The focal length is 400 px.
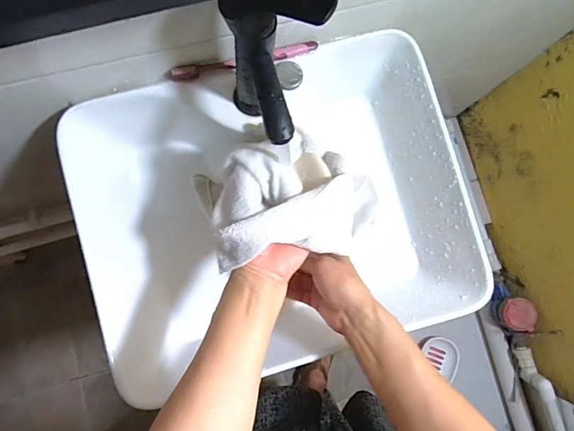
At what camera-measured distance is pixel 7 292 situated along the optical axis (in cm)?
121.7

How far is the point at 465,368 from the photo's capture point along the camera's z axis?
1.193 meters

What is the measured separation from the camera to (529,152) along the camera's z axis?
94.9cm

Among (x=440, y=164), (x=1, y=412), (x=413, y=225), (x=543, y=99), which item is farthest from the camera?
(x=1, y=412)

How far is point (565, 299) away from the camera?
3.040 feet

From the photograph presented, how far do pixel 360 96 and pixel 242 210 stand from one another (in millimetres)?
311

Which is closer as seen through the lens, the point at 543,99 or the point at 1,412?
the point at 543,99

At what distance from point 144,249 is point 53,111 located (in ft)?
0.674

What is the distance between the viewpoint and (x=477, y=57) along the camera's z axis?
969 millimetres

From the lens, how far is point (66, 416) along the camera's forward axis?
119.5 cm

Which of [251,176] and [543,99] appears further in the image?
[543,99]

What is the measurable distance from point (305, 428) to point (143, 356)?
405 mm

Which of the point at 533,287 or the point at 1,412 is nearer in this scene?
the point at 533,287

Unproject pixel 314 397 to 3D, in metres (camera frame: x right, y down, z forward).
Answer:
(0.064, 0.417, 0.927)

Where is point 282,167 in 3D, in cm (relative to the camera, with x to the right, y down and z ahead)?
(-0.5, -5.0, 42.0)

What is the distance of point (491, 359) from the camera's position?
1164 mm

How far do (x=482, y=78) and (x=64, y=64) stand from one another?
940 millimetres

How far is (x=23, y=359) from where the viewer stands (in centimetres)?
121.1

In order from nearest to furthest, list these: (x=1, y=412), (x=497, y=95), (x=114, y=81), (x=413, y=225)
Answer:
(x=114, y=81)
(x=413, y=225)
(x=497, y=95)
(x=1, y=412)

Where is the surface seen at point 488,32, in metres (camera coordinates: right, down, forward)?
(0.449, -0.408, 0.900)

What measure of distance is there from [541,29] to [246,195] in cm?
76.7

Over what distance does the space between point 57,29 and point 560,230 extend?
1.017 meters

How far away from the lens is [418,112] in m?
0.544
